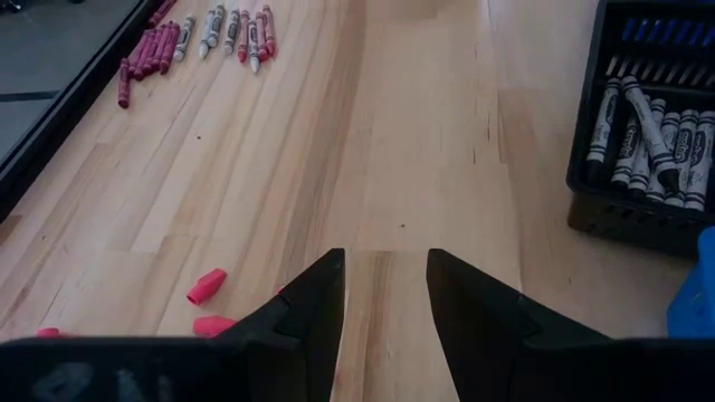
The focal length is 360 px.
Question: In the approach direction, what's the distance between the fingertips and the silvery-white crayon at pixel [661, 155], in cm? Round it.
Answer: 10 centimetres

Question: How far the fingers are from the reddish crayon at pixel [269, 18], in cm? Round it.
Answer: 37 centimetres

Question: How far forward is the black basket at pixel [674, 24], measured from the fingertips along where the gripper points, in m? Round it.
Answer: 0.15 metres

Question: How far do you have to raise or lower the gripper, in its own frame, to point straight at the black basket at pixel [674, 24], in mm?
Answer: up: 84 millimetres

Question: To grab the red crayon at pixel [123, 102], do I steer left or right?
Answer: left

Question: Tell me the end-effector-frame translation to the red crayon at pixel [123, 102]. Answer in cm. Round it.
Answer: left: 24 centimetres, up: 3 centimetres and forward: 26 centimetres

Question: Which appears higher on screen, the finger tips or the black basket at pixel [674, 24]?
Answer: the black basket at pixel [674, 24]

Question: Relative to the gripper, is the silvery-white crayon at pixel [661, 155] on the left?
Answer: no

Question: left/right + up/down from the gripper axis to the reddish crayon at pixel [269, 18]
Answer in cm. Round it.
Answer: left: 11 centimetres and up: 11 centimetres

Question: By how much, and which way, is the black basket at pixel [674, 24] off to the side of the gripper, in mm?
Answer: right: 180 millimetres

